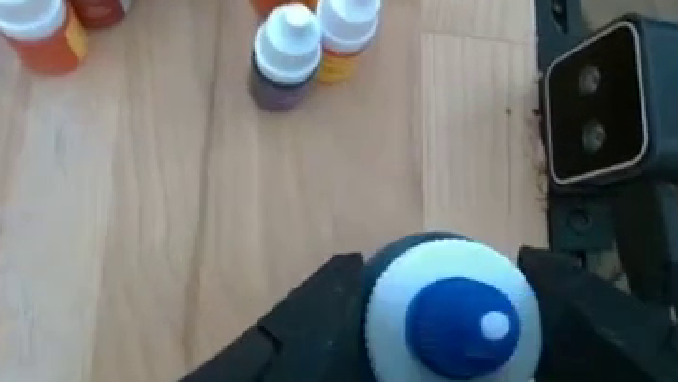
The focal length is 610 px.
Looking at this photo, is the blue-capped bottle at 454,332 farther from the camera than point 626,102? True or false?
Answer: false
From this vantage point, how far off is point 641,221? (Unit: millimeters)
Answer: 169 mm
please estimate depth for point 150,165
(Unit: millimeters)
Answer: 180 mm
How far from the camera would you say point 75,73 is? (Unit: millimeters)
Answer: 181 mm
